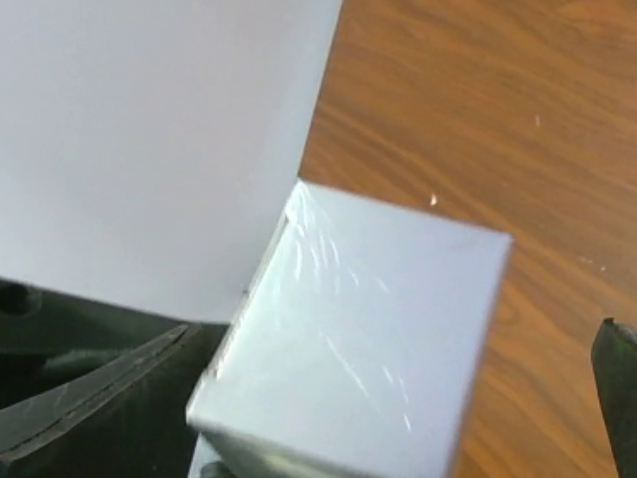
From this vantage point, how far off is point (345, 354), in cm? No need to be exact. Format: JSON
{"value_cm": 12}
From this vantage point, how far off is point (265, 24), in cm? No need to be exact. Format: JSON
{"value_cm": 64}
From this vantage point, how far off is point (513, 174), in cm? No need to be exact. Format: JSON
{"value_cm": 42}
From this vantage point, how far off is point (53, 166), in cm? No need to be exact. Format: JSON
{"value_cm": 62}
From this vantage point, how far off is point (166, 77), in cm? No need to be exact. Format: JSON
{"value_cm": 63}
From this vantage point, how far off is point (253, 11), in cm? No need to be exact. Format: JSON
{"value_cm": 63}
